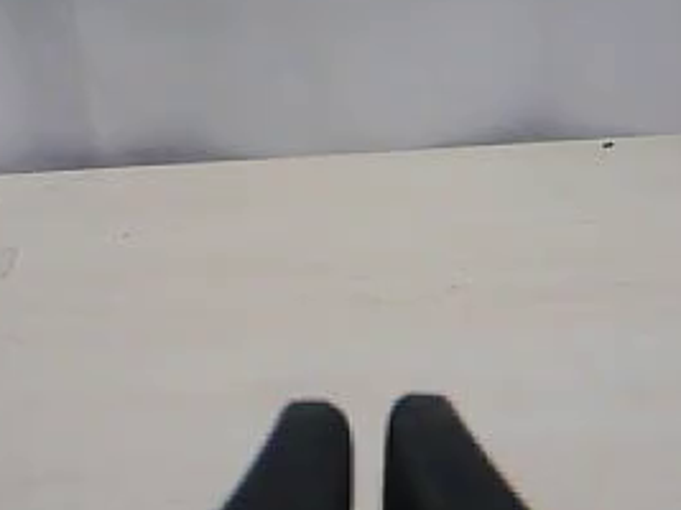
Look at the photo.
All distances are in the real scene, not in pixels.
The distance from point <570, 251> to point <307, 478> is 21 in.
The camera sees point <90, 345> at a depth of 22 in.
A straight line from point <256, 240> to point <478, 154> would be 6 in long.
